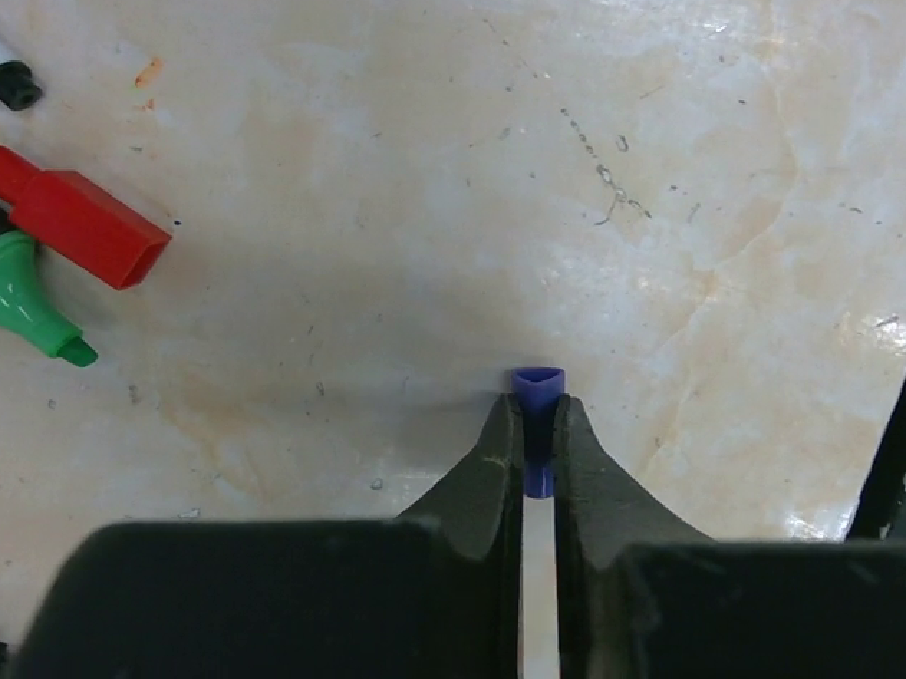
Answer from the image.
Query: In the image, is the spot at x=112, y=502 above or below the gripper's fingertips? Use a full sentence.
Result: The spot at x=112, y=502 appears below the gripper's fingertips in the image.
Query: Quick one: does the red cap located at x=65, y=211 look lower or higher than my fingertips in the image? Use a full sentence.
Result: In the image, the red cap located at x=65, y=211 appears higher than the fingertips.
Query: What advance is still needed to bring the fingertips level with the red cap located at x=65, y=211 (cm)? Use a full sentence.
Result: Along the tool axis, the red cap located at x=65, y=211 sits beyond the tool tip by 1.6cm.
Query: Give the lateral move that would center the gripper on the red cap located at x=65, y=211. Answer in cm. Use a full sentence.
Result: Measured sideways from the fingers, the position of the red cap located at x=65, y=211 is 9.5cm left.
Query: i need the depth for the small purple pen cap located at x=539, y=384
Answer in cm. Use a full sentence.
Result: The camera is separated from the small purple pen cap located at x=539, y=384 by 14.7cm.
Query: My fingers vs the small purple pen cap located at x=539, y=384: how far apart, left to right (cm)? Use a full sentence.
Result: Measured left/right from the fingertips, the small purple pen cap located at x=539, y=384 sits 0.1cm left.
